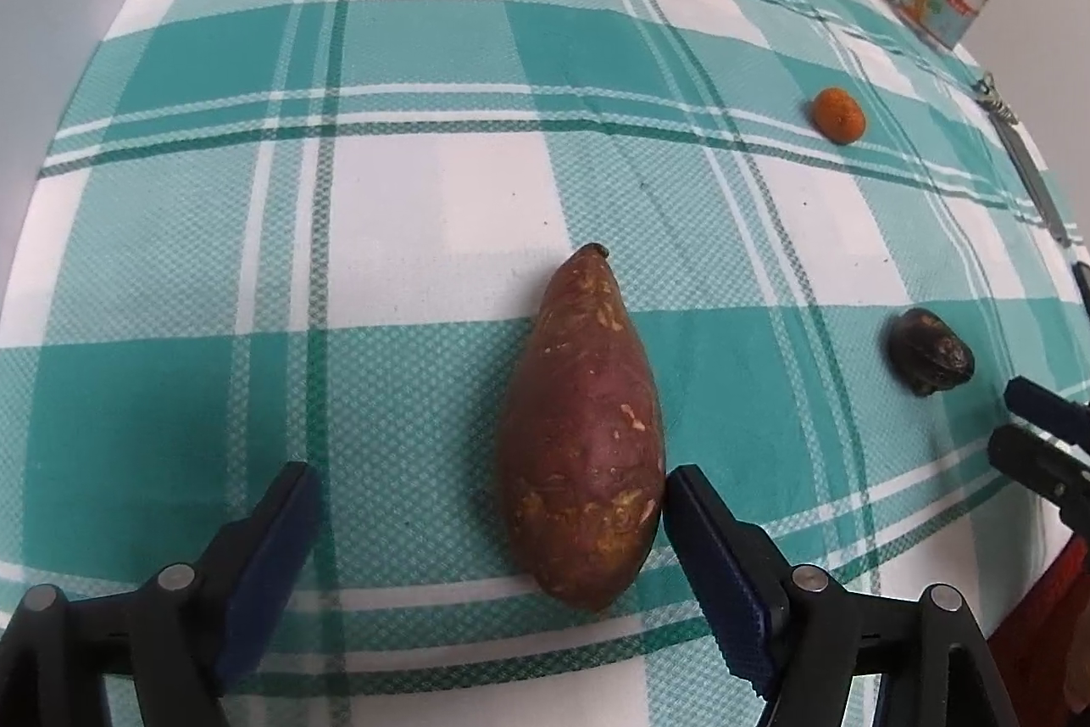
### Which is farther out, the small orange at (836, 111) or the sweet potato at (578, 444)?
the small orange

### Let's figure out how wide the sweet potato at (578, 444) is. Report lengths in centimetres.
3.6 cm

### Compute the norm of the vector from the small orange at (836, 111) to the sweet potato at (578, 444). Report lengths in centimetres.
24.1 cm

